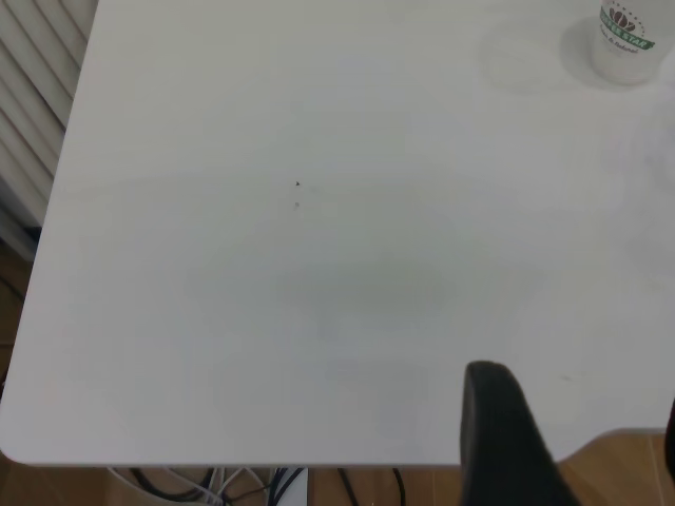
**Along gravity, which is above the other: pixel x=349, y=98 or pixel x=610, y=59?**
pixel x=610, y=59

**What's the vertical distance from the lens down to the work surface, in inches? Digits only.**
18.7

